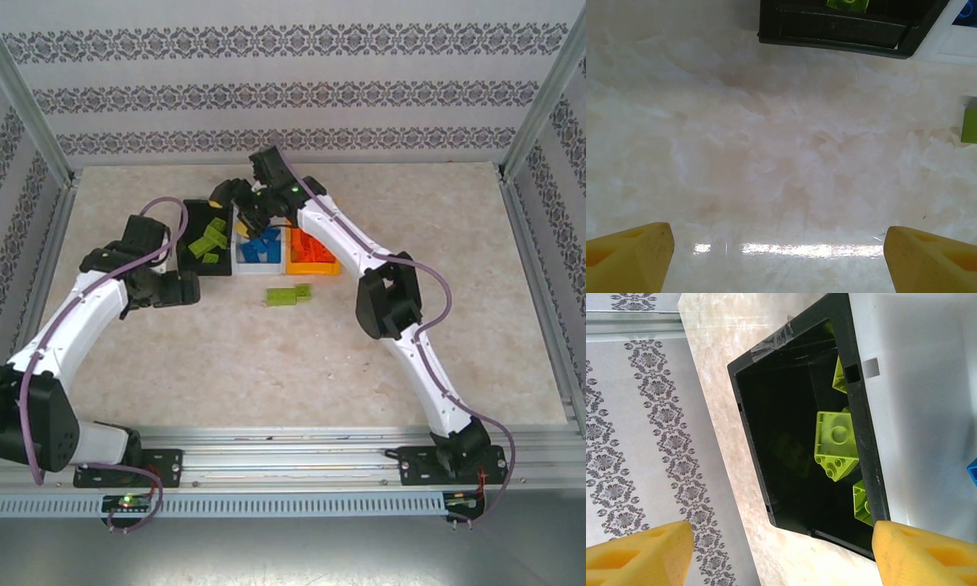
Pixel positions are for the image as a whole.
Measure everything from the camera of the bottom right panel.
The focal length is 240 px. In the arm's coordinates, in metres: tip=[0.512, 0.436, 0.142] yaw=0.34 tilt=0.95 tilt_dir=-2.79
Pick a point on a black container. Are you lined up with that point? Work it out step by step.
Black container: at (769, 414)
Spot straight below the gripper: (859, 489)
Gap right in the image: about -0.106 m
Gap up in the image: about 0.004 m
Image right, in the arm's axes = (cos(yaw), sin(yaw)) = (cos(0.34), sin(0.34)) = (0.943, 0.333)
Image up, in the arm's axes = (-sin(yaw), cos(yaw)) = (-0.333, 0.943)
Move = gap right * image right + gap up * image up = -0.106 * (0.943, 0.333) + 0.004 * (-0.333, 0.943) = (-0.101, -0.032) m
New position = tip + move = (0.512, 0.436) + (-0.101, -0.032) = (0.411, 0.404) m
Length of the move = sqrt((-0.101)^2 + (-0.032)^2) = 0.106 m
Lined up (within 0.02 m)? 0.106 >= 0.02, so no
